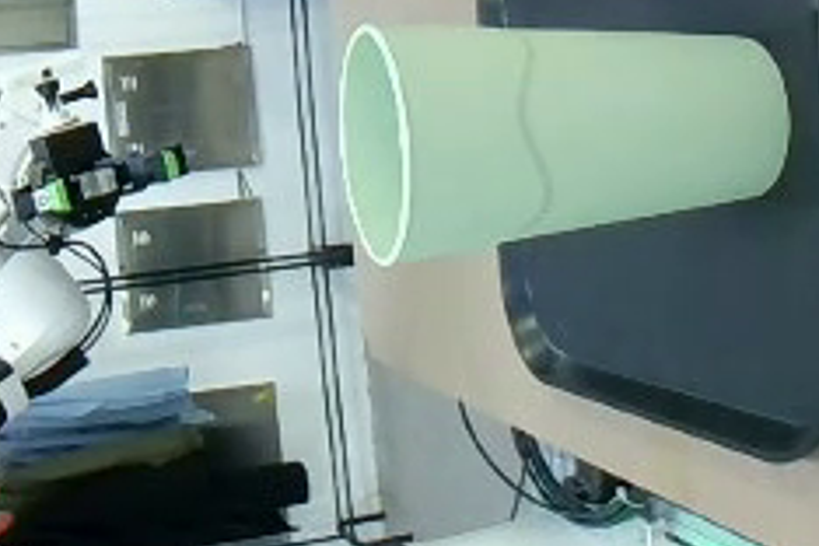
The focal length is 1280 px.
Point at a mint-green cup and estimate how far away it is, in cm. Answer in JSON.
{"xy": [488, 138], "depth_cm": 42.7}
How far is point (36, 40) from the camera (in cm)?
396.5
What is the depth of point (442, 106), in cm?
42.2
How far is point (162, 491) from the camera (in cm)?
409.3
